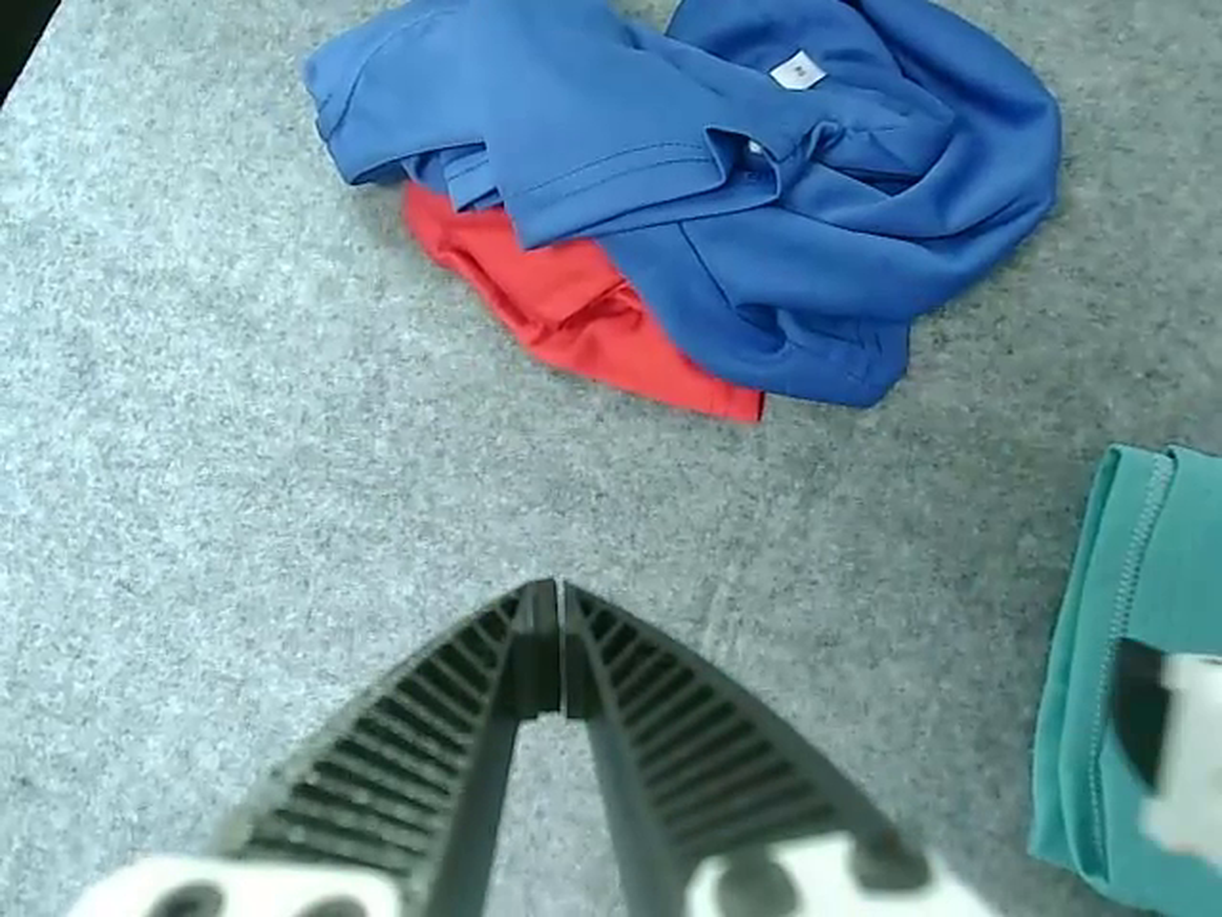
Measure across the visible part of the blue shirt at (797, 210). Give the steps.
Real size ≈ 22.6 cm
Edges: (407, 210), (1049, 210)
Apparent size = 1049 - 407 = 642 px
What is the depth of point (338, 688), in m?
0.31
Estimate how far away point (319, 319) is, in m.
0.34
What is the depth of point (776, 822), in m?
0.08
